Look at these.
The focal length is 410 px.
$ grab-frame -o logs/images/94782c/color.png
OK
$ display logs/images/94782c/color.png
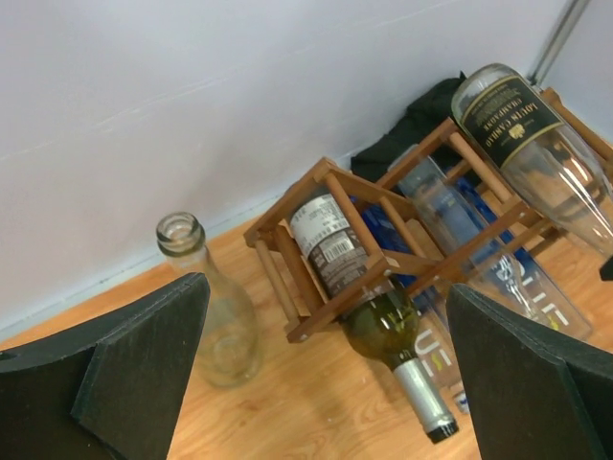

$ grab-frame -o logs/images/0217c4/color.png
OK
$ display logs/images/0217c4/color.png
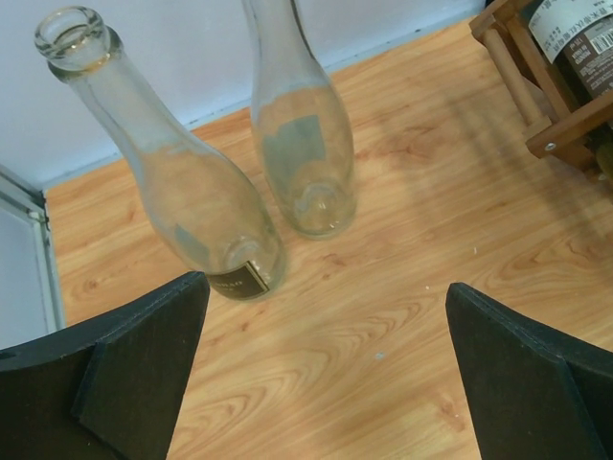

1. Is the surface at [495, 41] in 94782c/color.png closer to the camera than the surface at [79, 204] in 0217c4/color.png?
Nope
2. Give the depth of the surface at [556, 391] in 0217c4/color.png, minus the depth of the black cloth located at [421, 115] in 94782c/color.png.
-60.2 centimeters
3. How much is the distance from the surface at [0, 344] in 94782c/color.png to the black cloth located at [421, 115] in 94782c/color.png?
68.4 centimeters
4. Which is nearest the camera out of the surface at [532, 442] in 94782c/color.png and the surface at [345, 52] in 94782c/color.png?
The surface at [532, 442] in 94782c/color.png
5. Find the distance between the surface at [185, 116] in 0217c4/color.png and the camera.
54.3 centimeters
